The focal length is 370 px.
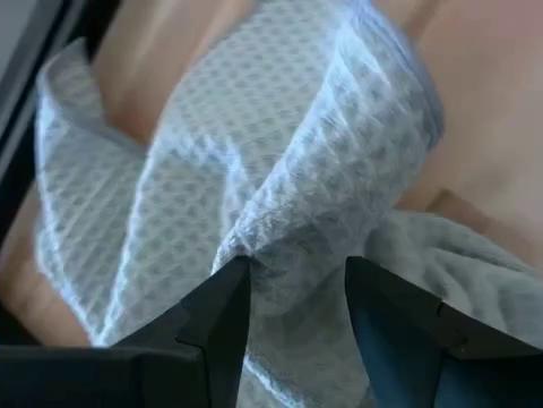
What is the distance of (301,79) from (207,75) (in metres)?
0.044

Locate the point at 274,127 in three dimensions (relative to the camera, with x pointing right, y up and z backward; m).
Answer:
(0.001, 0.031, -0.148)

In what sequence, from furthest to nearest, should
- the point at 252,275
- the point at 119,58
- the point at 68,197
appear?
the point at 119,58 → the point at 68,197 → the point at 252,275

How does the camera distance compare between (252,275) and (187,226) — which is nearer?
(252,275)

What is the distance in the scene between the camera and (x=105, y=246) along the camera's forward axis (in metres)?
0.165

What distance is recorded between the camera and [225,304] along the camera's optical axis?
0.072 m

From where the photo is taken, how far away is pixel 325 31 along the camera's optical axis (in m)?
0.154

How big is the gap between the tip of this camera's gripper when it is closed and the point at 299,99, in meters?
0.075

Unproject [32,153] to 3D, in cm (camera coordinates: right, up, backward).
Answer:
(-14.0, 2.9, -21.0)

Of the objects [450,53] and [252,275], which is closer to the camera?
[252,275]

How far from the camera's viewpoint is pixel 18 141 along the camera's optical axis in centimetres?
20.6

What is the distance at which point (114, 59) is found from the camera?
198mm

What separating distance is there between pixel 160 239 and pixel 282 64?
0.295 ft

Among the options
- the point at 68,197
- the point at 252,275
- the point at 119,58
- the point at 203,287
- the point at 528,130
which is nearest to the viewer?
the point at 203,287

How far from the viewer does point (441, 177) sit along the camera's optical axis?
0.505 ft

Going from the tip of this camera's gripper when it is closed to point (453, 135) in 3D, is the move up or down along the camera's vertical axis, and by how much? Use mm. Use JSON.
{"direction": "up", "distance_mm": 48}

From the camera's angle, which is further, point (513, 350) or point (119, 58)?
point (119, 58)

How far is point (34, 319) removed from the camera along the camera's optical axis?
0.227m

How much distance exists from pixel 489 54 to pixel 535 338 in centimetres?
10.9

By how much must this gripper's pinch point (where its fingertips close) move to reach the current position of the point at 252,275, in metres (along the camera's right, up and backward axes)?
(-0.014, -0.002, -0.002)

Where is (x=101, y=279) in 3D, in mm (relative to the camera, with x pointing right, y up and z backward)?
(-76, -34, -161)

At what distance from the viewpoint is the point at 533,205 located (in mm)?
145

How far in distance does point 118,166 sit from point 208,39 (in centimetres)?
7.7

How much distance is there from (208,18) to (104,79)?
68 millimetres

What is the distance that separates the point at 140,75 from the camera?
0.195 meters

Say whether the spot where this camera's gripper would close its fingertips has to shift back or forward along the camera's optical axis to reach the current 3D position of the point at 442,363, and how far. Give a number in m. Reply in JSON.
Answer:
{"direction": "back", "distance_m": 0.051}

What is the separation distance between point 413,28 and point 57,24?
0.590ft
